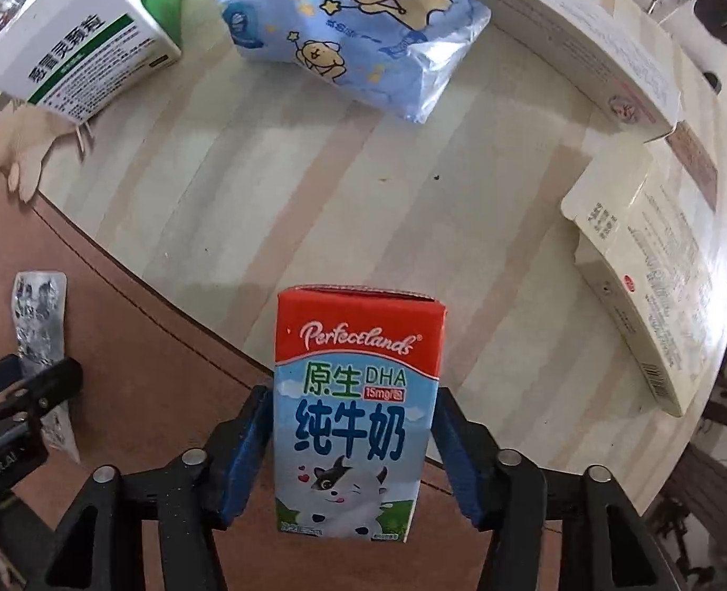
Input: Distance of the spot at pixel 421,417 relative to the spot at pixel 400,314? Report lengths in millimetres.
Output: Roughly 37 mm.
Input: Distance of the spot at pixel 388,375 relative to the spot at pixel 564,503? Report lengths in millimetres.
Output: Roughly 72 mm.
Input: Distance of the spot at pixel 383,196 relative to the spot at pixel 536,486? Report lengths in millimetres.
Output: Roughly 146 mm.
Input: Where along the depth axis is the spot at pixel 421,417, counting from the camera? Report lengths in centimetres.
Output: Roughly 10.7 cm.
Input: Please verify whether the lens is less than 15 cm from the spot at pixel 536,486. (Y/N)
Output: Y.
